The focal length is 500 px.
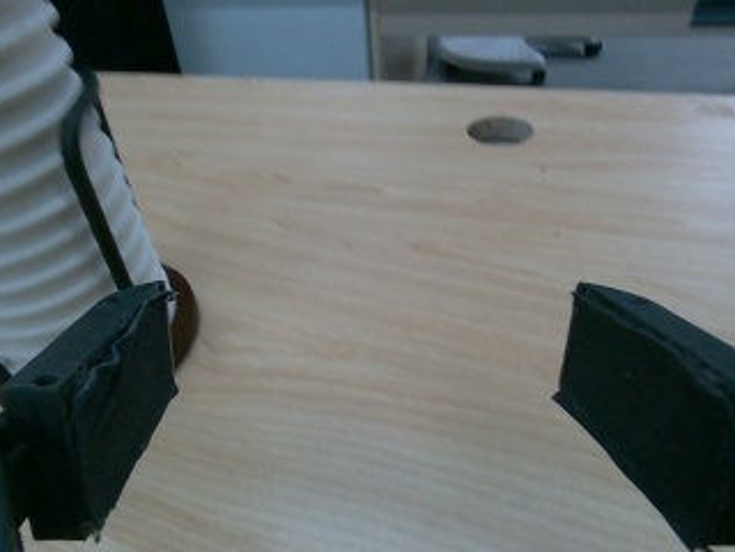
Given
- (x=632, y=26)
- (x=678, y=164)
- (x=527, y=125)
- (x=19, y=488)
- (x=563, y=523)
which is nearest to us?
(x=19, y=488)

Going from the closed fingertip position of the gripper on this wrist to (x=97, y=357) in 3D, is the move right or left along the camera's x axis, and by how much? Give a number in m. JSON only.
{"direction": "left", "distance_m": 0.037}

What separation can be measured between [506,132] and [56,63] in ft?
1.042

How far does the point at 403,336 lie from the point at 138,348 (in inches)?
6.98

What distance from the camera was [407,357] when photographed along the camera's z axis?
23.7cm

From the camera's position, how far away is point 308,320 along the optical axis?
256 mm

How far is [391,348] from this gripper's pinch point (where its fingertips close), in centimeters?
13.2

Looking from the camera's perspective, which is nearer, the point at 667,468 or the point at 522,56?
the point at 667,468

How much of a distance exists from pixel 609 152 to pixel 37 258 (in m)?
0.352

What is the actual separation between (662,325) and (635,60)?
87.05 inches

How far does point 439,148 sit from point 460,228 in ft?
0.321

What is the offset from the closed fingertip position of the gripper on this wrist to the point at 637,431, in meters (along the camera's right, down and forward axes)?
(0.043, 0.018, -0.031)

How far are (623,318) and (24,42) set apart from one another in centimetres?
17.4

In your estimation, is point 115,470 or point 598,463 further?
point 598,463

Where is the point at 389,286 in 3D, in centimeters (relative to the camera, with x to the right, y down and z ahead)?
(1.1, 0.6, 27.2)

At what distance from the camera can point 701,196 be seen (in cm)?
31.9

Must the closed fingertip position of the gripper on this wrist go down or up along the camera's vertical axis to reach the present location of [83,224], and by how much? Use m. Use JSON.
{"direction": "up", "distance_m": 0.025}

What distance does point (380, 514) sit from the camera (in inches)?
7.15

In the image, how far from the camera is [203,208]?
1.093ft

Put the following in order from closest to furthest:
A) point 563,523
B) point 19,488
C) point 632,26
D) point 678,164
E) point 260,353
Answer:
point 19,488, point 563,523, point 260,353, point 678,164, point 632,26

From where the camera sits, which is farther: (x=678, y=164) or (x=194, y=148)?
(x=194, y=148)

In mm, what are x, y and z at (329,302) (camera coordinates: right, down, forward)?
(-21, 14, 265)

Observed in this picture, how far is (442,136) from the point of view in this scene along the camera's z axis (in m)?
0.391

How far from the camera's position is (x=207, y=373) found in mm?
230

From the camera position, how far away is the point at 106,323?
0.075 meters

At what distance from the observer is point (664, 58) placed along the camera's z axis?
6.273ft

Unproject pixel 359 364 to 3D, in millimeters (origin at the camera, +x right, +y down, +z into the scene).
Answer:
(-4, 41, 235)
